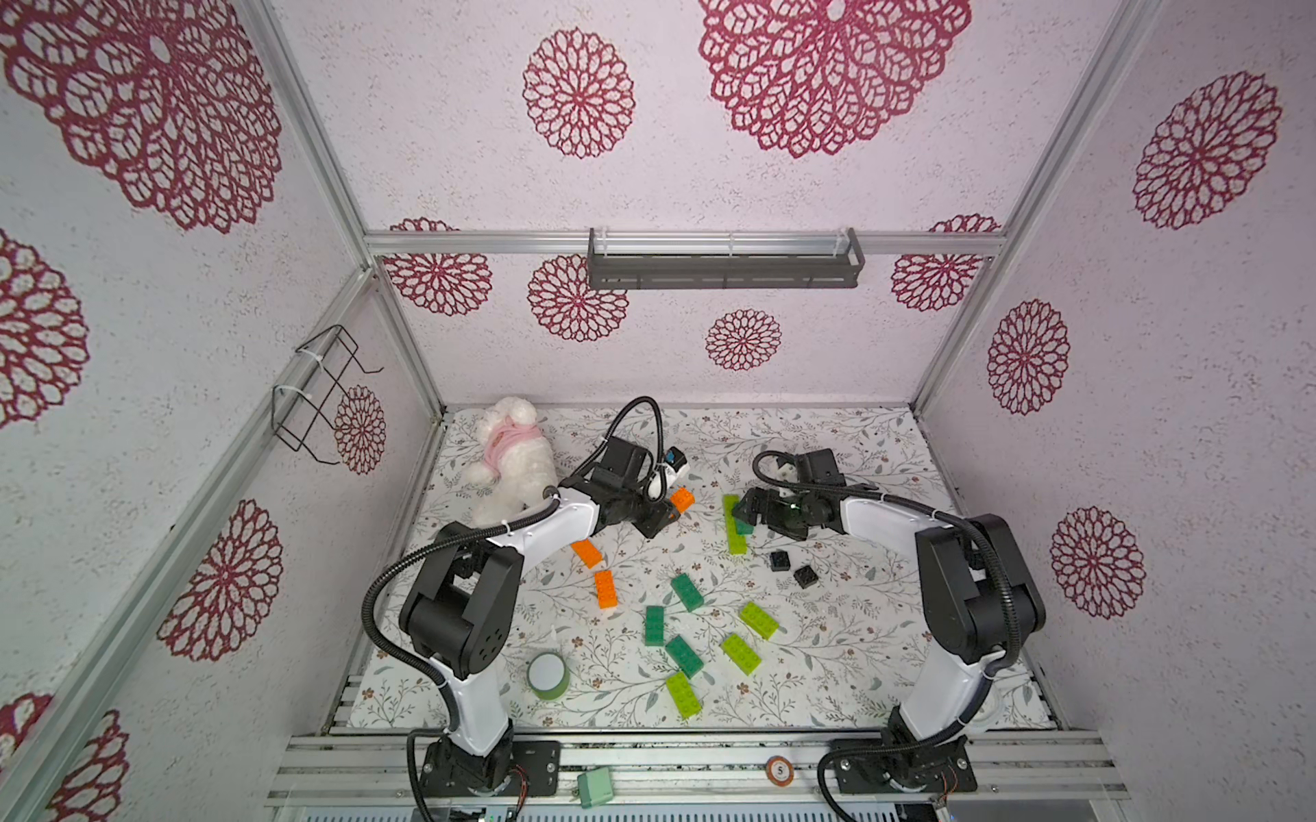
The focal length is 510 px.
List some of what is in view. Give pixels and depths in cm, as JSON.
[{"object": "black wire basket", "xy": [292, 413], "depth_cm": 73.6}, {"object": "green connector block", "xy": [597, 780], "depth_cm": 73.2}, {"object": "green tape roll", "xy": [547, 673], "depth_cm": 80.4}, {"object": "lime lego brick", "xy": [754, 617], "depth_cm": 89.1}, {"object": "lime lego brick", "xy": [683, 695], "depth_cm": 80.8}, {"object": "orange lego brick", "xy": [608, 598], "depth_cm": 91.5}]
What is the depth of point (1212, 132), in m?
0.621
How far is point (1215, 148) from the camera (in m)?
0.618
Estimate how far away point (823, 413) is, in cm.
123.8
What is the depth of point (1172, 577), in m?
0.679
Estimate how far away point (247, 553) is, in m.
0.704
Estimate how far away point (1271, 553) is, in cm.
56.9
